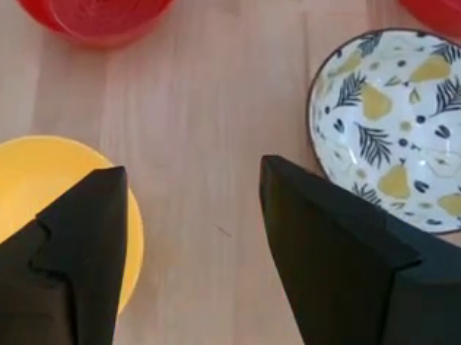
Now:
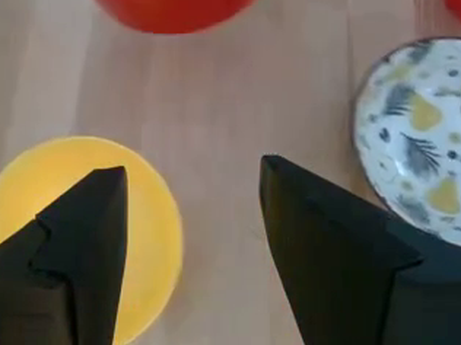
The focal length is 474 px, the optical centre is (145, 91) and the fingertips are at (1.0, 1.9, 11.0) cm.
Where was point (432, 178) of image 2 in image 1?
[384, 165]
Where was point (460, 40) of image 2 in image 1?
[407, 31]
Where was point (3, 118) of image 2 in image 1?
out of view
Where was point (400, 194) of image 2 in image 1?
[355, 182]
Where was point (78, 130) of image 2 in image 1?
[36, 129]
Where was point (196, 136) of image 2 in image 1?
[155, 132]
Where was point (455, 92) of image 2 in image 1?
[404, 82]
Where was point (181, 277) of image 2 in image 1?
[144, 270]
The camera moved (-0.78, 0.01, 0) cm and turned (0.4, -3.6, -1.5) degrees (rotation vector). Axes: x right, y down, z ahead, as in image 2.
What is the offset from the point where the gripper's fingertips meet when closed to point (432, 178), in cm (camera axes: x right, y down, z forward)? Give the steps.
Match in image 1: (384, 165)
Lens distortion: small, but the point shifts too little to triangulate reliably
Depth by eye: about 29.1 cm
Right of the camera: about 17.8 cm
Down from the camera: about 5.4 cm
From the fingertips = (right, down, depth) - fingertips = (17.8, 5.4, 29.1) - (1.0, 1.9, 11.0) = (16.8, 3.5, 18.1) cm
Is that point where the fingertips would close? no
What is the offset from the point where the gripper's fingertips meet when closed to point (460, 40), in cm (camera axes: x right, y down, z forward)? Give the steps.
Match in image 1: (407, 31)
Lens distortion: small, but the point shifts too little to triangulate reliably
Depth by eye: about 26.9 cm
Right of the camera: about 18.1 cm
Down from the camera: about -2.9 cm
From the fingertips = (right, down, depth) - fingertips = (18.1, -2.9, 26.9) - (1.0, 1.9, 11.0) = (17.1, -4.8, 15.9) cm
Is that point where the fingertips would close? no
